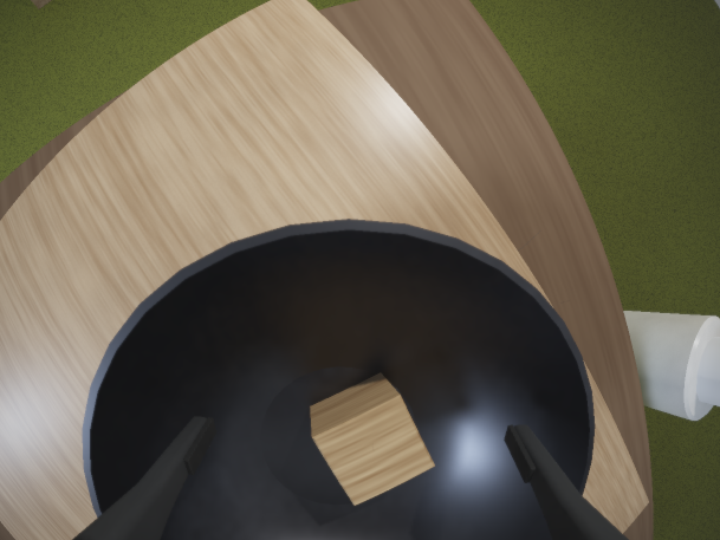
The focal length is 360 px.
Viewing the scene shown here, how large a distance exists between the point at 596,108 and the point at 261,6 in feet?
4.33

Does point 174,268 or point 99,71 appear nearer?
point 174,268

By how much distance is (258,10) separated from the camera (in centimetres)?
16.2

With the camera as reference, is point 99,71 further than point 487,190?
Yes

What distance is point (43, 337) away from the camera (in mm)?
138

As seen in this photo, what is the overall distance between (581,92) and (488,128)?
1.22 m

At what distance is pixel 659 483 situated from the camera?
1.03 metres

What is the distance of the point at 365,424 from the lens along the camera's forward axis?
0.401ft

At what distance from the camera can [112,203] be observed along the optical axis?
147mm

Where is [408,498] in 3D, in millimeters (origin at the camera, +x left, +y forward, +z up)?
(-24, 157, -117)

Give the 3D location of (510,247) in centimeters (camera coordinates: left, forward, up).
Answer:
(-7.9, 17.8, 1.2)

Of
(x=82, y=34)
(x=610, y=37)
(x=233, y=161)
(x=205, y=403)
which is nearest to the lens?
(x=205, y=403)

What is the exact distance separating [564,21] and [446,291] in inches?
60.65

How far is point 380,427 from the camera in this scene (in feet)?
0.40

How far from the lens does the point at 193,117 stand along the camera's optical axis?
15.5 centimetres

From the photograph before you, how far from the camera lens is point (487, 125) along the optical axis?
179 mm

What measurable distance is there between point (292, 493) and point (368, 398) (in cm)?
7.2
